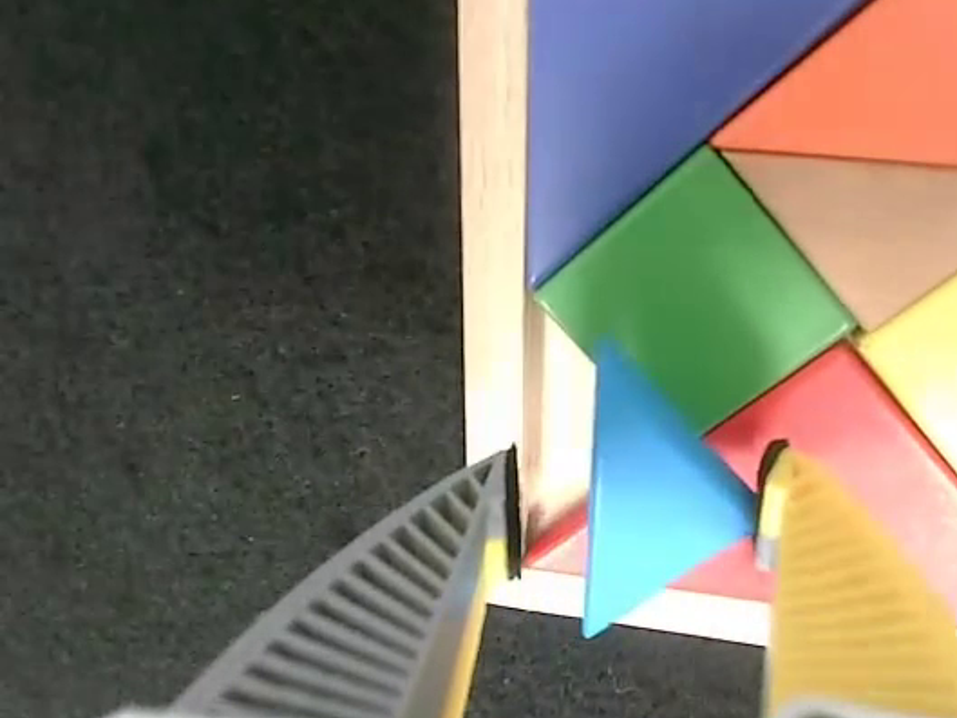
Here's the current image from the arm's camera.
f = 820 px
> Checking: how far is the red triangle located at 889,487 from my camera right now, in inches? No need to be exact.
5 in
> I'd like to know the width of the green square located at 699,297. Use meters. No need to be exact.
0.03 m
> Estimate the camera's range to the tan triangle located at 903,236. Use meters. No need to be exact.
0.12 m
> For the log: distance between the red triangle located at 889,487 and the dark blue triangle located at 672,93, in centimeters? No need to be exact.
7 cm
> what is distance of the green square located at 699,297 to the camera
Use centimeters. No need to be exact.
13 cm
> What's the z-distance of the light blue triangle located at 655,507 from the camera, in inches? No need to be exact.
5 in
